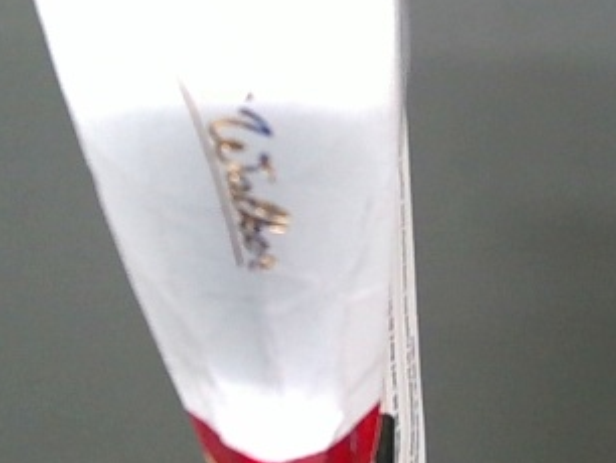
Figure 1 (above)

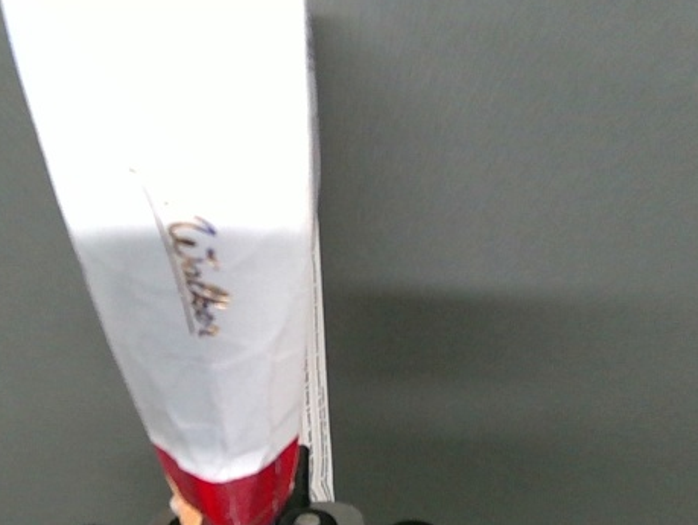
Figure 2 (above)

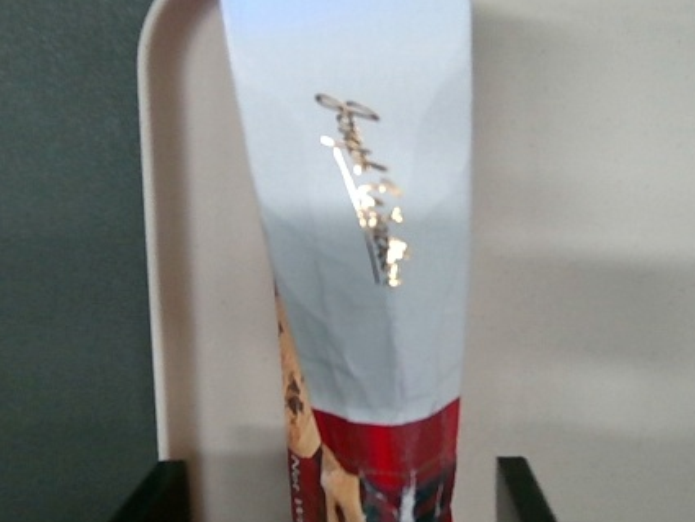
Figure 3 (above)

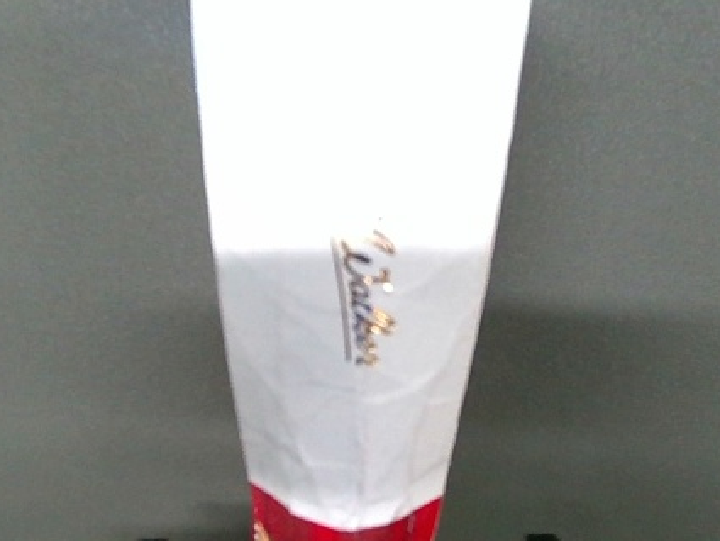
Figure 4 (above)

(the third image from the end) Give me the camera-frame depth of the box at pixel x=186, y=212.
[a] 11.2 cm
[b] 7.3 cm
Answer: [b]
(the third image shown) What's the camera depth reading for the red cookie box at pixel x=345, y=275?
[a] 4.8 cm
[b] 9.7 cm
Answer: [b]
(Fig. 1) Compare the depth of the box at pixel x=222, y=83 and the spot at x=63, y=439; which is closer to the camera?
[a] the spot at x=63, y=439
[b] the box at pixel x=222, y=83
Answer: [b]
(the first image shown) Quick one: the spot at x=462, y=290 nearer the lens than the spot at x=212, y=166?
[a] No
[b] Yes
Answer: [a]
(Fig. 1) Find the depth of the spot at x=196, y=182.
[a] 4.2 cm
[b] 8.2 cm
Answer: [b]
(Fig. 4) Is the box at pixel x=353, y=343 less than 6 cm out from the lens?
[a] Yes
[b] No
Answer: [b]
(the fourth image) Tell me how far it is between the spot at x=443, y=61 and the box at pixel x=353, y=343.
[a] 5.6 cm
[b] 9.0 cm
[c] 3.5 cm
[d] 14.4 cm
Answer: [c]
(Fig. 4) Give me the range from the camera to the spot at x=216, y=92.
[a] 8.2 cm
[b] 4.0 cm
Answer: [a]
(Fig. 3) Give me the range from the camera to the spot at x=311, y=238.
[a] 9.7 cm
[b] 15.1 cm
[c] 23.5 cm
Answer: [a]
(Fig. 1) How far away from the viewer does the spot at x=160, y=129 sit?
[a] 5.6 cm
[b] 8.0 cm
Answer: [b]
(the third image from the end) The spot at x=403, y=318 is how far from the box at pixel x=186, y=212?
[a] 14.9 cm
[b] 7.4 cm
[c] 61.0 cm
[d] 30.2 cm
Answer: [a]
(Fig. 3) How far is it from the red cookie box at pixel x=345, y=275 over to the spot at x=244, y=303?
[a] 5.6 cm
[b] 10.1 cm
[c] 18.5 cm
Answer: [b]
